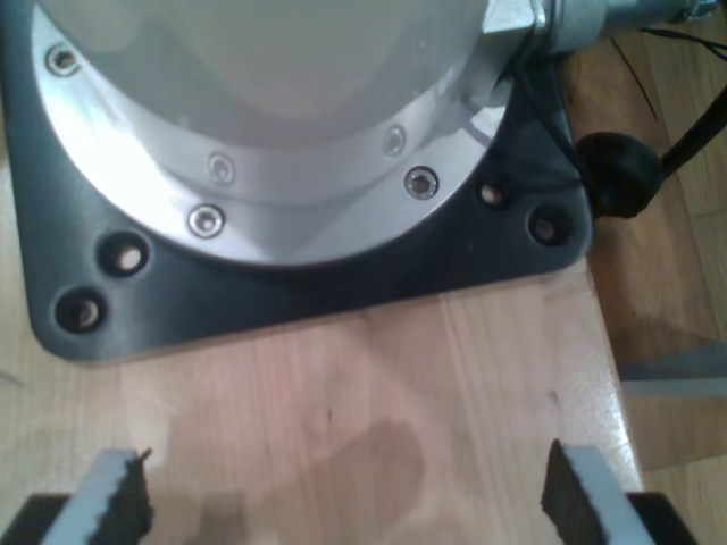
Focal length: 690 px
How much distance separates the camera from the surface at (644,343)? 38.9 in
For this image, determine the depth of the surface at (453,318). 7.4 in
what is distance of the surface at (700,216) to the camera 40.0 in
The surface at (426,484) is how far from the camera? 7.1 in
distance the surface at (700,216) and the surface at (644,343) 8.1 in
how far is the surface at (426,484) from the surface at (81,259) in real life 4.1 in
